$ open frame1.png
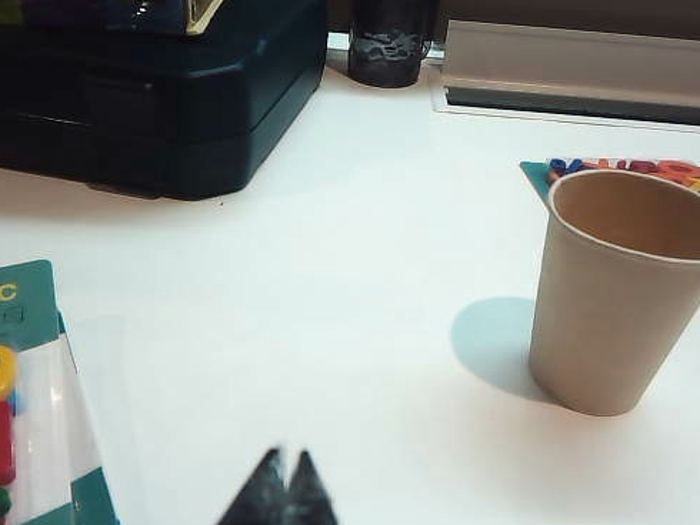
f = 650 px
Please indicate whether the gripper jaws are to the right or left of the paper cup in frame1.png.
Left.
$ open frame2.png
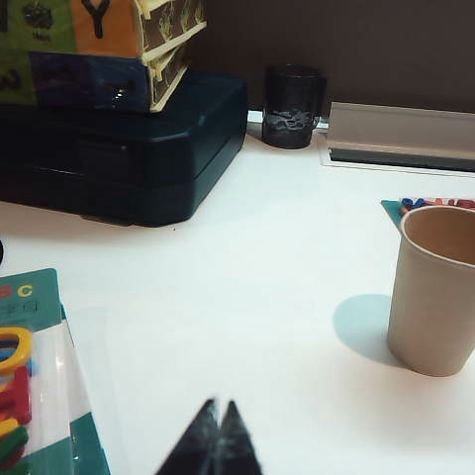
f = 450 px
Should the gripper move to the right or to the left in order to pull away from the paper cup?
Left.
